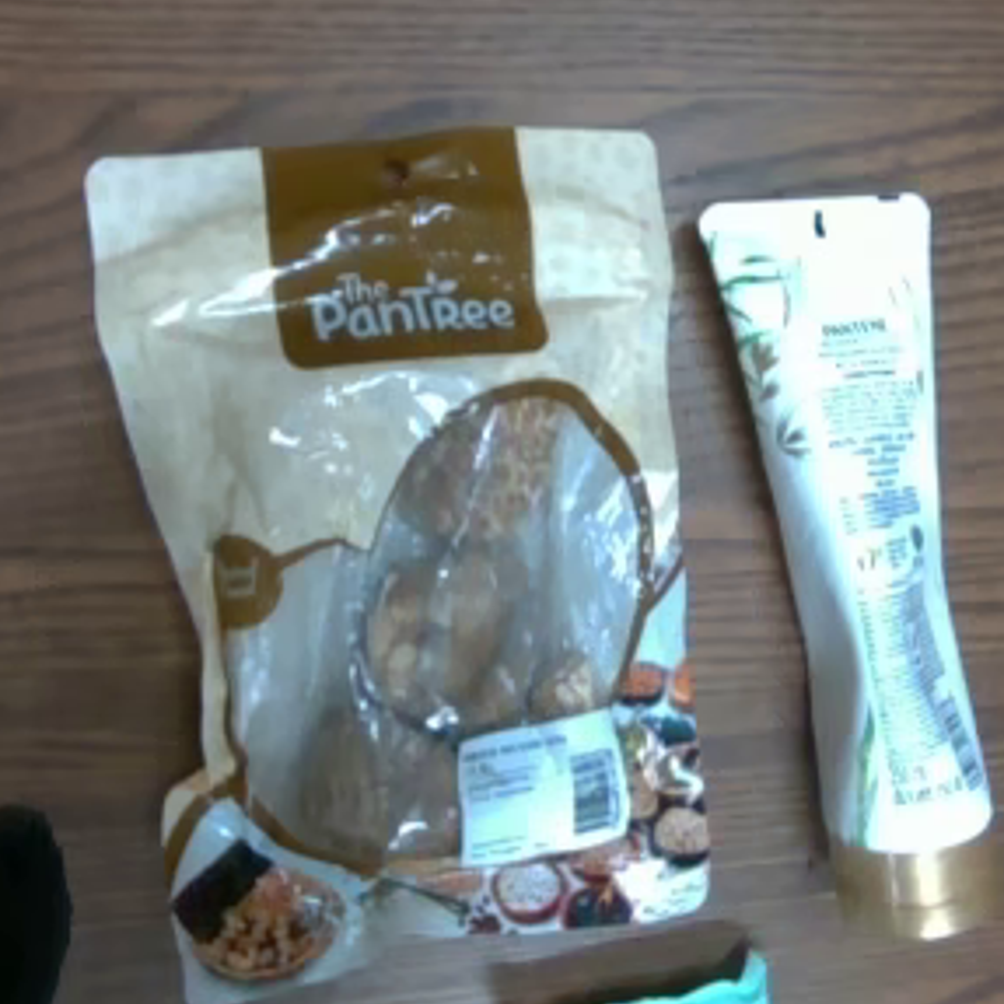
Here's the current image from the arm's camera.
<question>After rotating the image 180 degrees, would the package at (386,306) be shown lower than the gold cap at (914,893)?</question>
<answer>yes</answer>
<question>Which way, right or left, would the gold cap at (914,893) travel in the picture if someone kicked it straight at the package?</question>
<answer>left</answer>
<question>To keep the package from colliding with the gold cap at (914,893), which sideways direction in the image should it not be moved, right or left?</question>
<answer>right</answer>
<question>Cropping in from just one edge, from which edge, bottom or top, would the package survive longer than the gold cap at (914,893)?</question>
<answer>bottom</answer>
